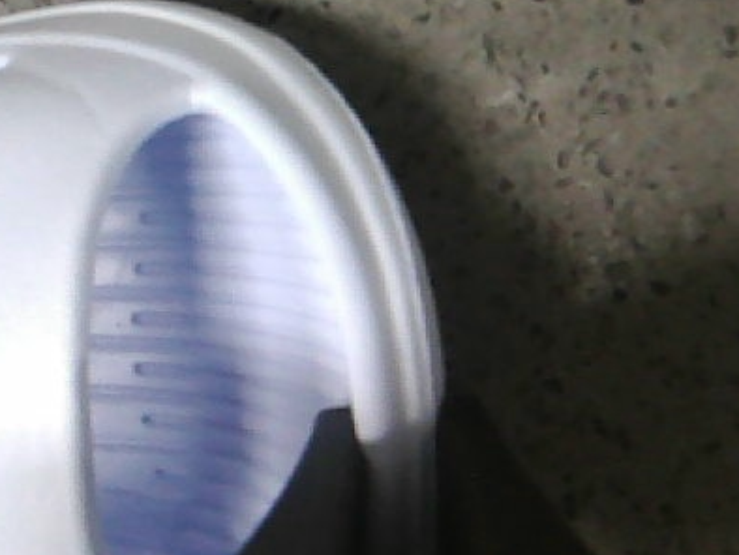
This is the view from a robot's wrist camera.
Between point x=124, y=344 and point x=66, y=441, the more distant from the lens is point x=124, y=344.
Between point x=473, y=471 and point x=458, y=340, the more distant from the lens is point x=458, y=340.
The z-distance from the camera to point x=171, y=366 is 0.14 metres.
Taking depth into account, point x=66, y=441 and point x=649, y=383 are 0.08 metres apart.
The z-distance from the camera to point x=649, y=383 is 0.13 metres.
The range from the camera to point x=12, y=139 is 0.13 metres.
